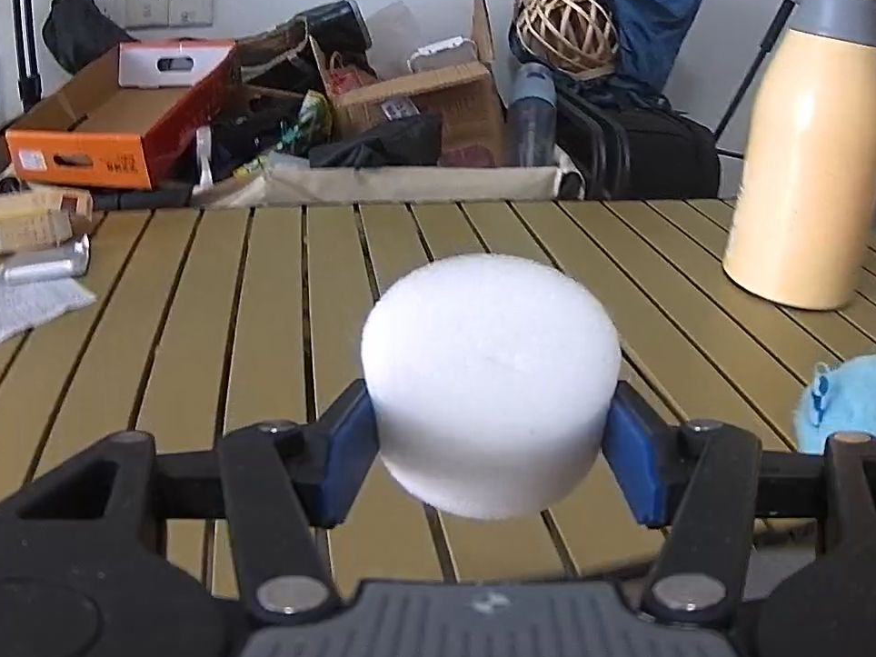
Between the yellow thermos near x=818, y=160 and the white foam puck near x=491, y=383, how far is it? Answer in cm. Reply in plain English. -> In the real scene, the white foam puck and the yellow thermos are separated by 52.3 cm, point to point.
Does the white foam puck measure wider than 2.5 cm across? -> Yes.
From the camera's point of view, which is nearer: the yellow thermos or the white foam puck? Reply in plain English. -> When the yellow thermos and the white foam puck are compared by distance to the camera, the closer is the white foam puck.
